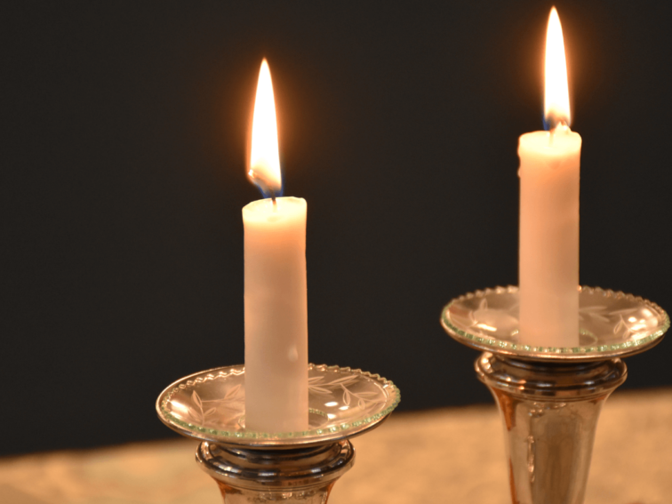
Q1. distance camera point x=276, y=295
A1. Around 47.0 cm.

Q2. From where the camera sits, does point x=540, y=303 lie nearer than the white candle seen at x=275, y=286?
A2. Nope.

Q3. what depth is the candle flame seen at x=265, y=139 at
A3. Around 48.0 cm.

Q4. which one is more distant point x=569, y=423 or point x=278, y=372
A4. Point x=569, y=423.

